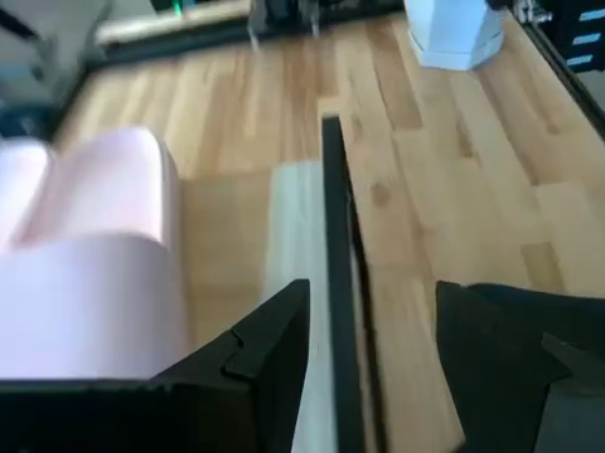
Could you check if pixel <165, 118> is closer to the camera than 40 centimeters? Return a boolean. false
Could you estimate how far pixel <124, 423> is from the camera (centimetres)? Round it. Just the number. 4
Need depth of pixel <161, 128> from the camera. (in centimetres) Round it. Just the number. 62
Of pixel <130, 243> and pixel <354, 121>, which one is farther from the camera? pixel <354, 121>
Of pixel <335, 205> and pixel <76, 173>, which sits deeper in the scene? pixel <76, 173>
